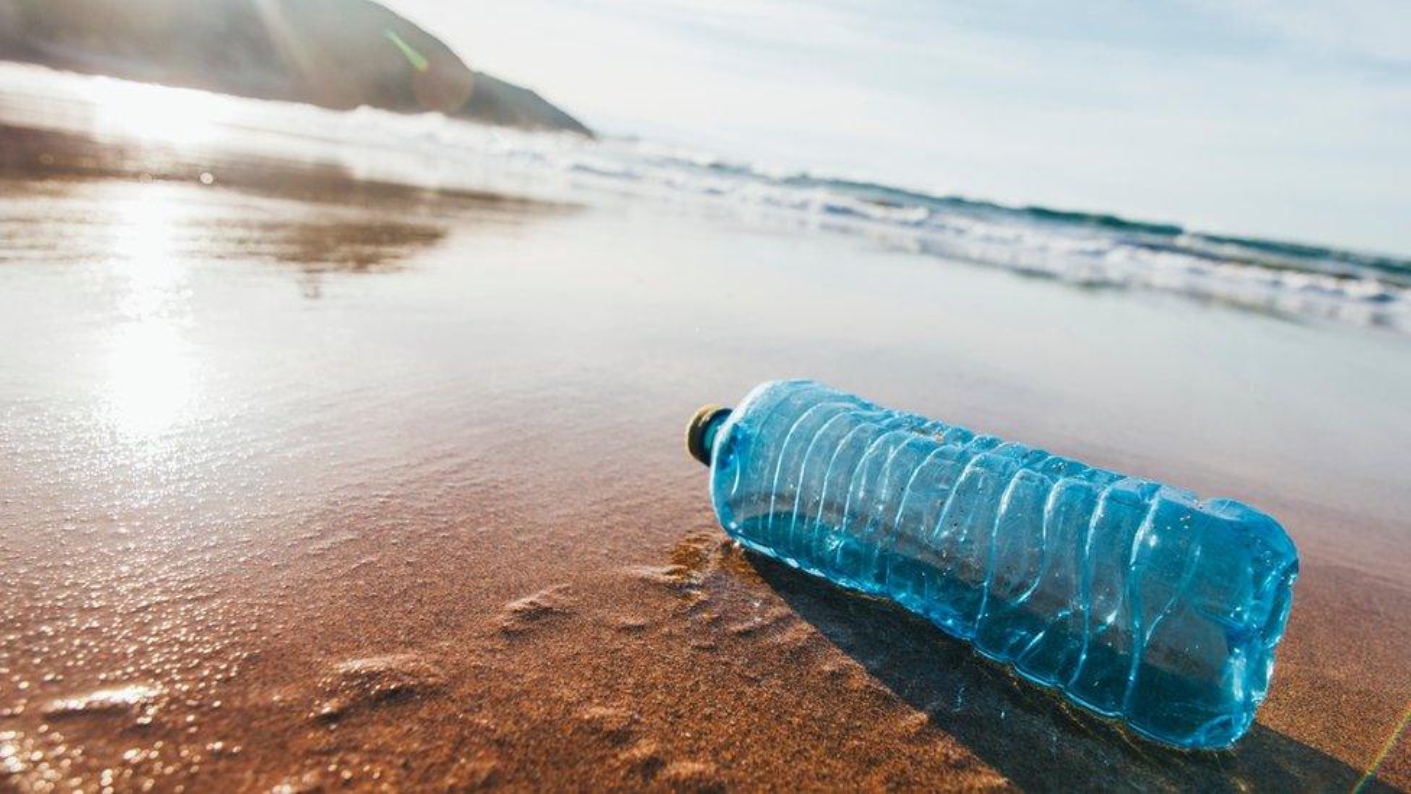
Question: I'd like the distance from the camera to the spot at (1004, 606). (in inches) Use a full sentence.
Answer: The estimated depth of the spot at (1004, 606) from the camera is 14.8 in.

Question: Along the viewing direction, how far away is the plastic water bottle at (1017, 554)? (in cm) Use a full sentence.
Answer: The range from the camera to the plastic water bottle at (1017, 554) is 37.9 cm.

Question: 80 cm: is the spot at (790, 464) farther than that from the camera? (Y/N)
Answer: N

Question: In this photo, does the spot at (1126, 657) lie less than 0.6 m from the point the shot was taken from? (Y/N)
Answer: Y

